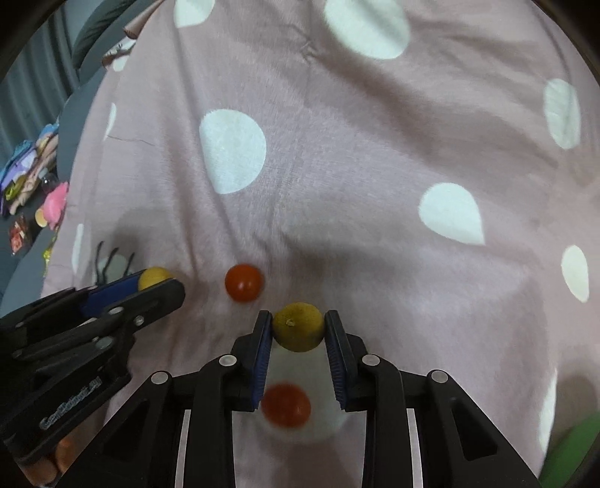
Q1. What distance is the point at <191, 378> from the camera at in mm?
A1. About 71 millimeters.

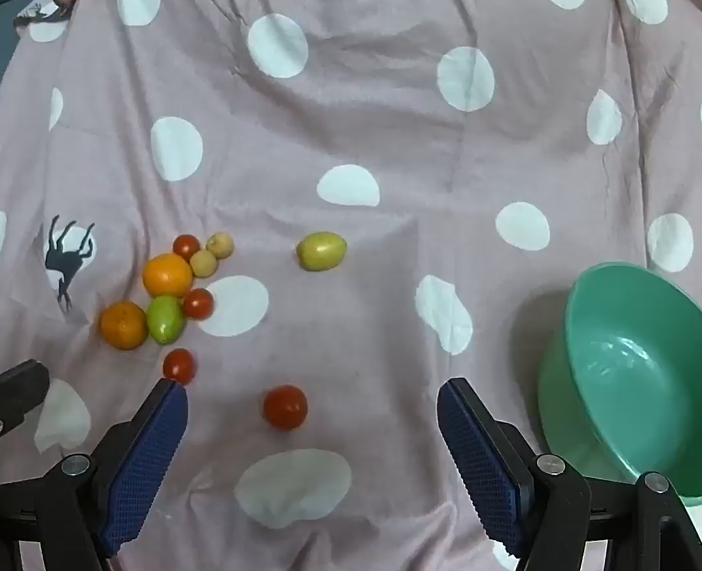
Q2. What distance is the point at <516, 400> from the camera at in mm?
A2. About 287 millimeters.

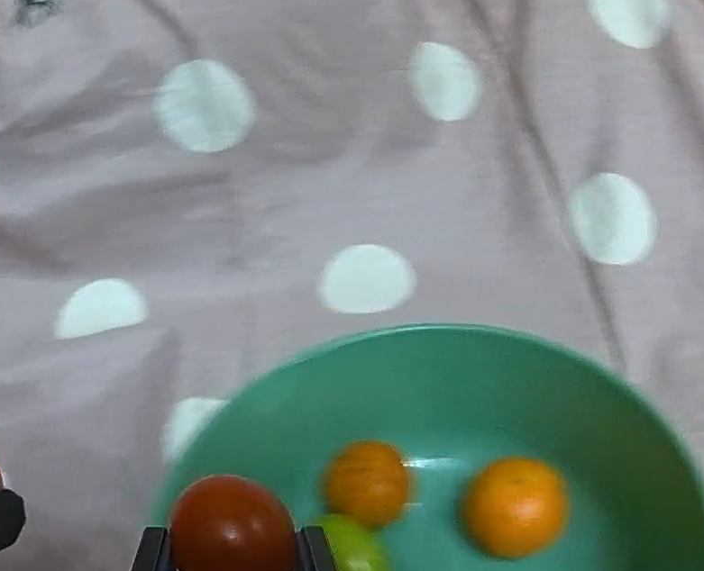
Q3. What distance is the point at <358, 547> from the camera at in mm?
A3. About 207 millimeters.

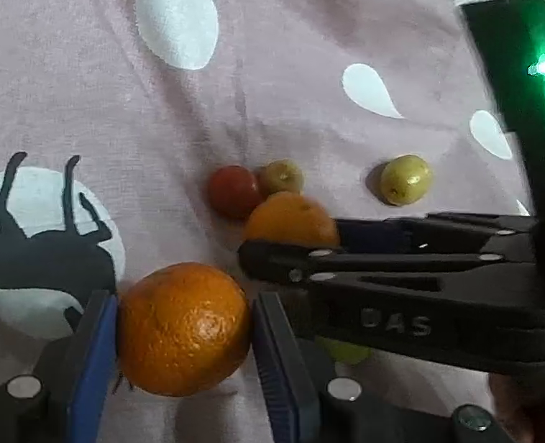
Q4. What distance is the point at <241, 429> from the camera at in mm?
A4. About 142 millimeters.

